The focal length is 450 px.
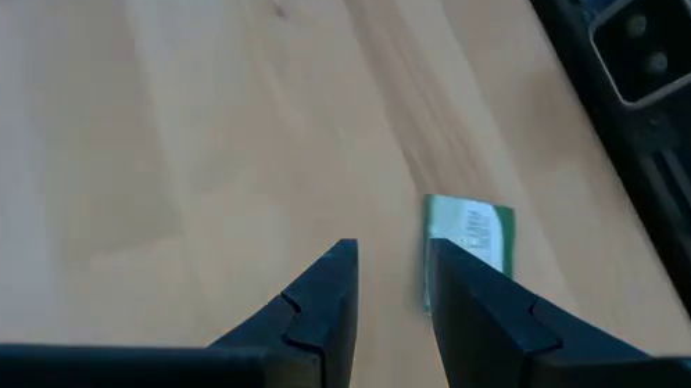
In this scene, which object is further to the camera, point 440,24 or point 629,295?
point 440,24

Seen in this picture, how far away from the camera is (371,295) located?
17.3 cm

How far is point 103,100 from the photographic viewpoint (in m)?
0.179

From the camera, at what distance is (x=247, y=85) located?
7.48 inches

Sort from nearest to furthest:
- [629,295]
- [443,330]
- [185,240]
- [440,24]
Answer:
[443,330] < [185,240] < [629,295] < [440,24]

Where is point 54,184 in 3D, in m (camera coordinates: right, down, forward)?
(-0.110, -0.003, 0.167)

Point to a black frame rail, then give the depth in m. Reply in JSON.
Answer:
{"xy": [612, 108], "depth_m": 0.201}

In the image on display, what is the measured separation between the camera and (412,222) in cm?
18.3

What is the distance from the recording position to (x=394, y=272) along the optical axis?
0.177 metres

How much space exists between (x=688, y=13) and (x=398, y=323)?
0.519 ft

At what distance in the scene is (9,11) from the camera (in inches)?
7.24

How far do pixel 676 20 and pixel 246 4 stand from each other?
0.175 m

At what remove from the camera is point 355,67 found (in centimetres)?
20.0

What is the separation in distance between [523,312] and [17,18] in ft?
0.728

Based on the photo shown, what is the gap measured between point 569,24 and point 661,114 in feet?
0.199

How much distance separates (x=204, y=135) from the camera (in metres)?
0.181

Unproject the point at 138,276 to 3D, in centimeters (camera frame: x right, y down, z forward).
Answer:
(-7.6, 3.0, 16.3)

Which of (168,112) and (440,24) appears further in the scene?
(440,24)

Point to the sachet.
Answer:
(466,240)
